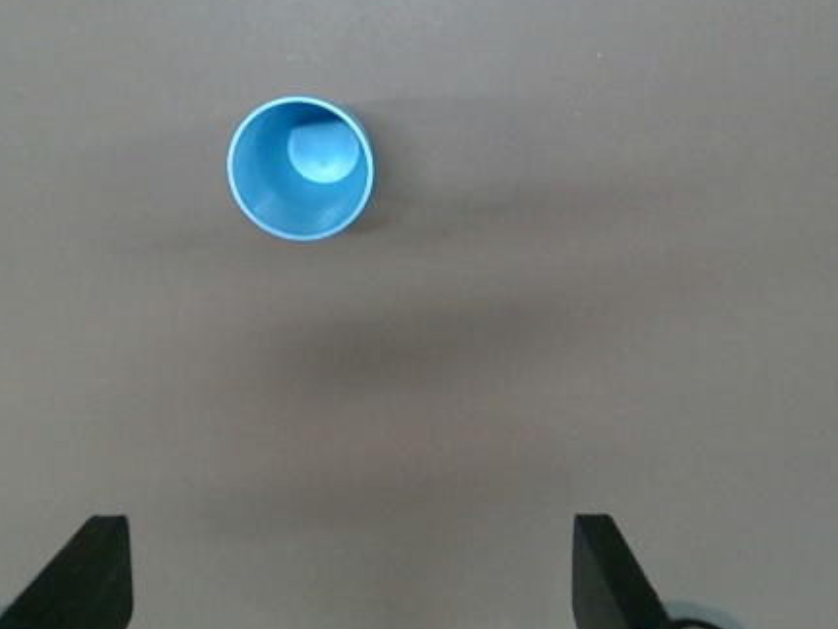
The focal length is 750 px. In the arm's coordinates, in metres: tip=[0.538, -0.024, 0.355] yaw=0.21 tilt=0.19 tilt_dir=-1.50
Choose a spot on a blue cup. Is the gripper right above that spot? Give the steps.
Blue cup: pixel (299, 156)
Going straight down, the gripper lands at: (399, 194)
Gap right in the picture ≈ -0.067 m
Gap up in the picture ≈ 0.028 m
Picture right, in the arm's axes = (cos(yaw), sin(yaw)) = (cos(0.21), sin(0.21)) = (0.978, 0.208)
Picture up, in the arm's axes = (-sin(yaw), cos(yaw)) = (-0.208, 0.978)
Move = gap right × picture right + gap up × picture up = -0.067 × (0.978, 0.208) + 0.028 × (-0.208, 0.978) = (-0.071, 0.013) m
New position = tip + move = (0.538, -0.024) + (-0.071, 0.013) = (0.467, -0.011) m
Length of the move = √((-0.071)² + 0.013²) = 0.072 m
Lined up (within 0.02 m)? 0.072 ≥ 0.02, so no
